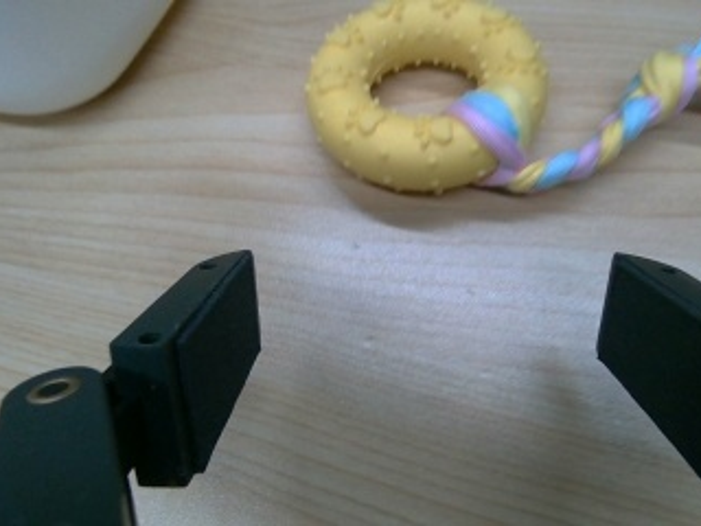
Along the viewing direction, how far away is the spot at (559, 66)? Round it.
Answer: About 15 centimeters
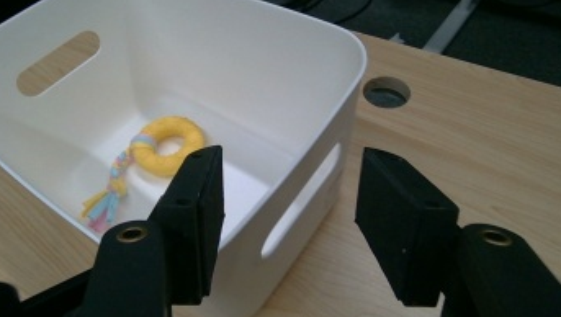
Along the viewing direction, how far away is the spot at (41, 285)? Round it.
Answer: About 29 centimeters
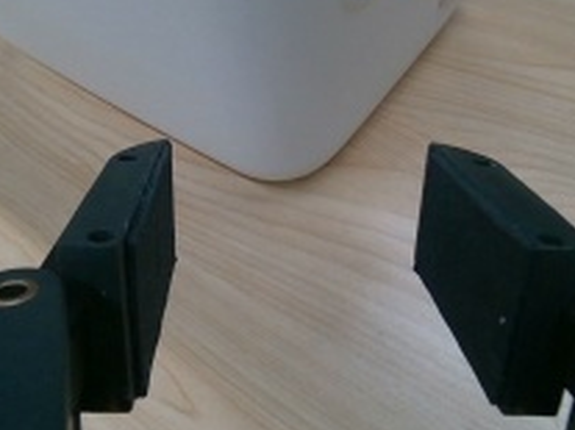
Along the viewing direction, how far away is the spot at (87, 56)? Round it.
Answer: About 27 centimeters
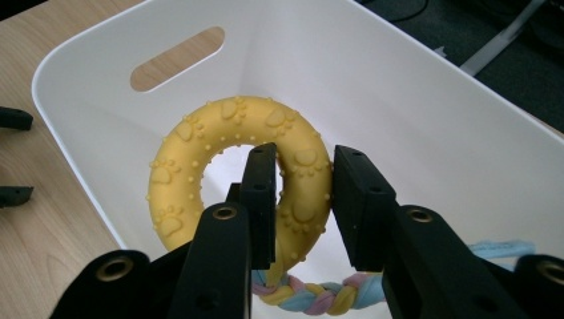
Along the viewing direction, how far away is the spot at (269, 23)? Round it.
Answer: About 24 centimeters
